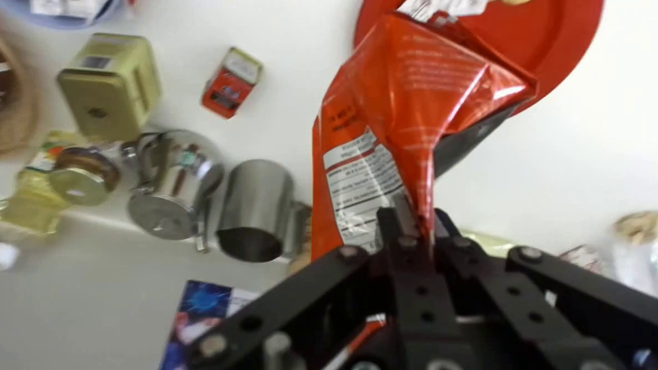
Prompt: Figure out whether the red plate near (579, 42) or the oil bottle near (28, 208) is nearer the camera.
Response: I'd say the red plate.

